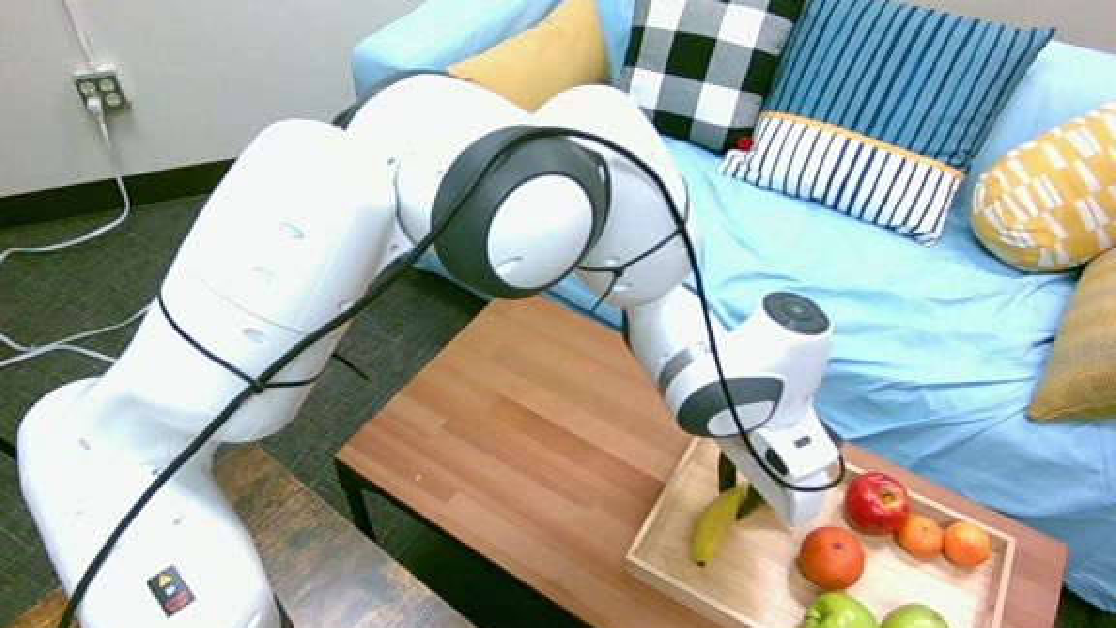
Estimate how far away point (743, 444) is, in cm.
93.2
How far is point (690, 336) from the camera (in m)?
0.806
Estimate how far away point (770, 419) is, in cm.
79.6
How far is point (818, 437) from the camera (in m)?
0.852
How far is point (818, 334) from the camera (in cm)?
76.7
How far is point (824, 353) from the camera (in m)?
0.787
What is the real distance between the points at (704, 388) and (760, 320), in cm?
9.0
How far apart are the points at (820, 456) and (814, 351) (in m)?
0.135
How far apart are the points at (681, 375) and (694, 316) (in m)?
0.074
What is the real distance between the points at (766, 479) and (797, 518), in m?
0.056
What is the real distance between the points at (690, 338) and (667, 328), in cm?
2.9
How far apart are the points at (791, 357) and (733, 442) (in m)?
0.208
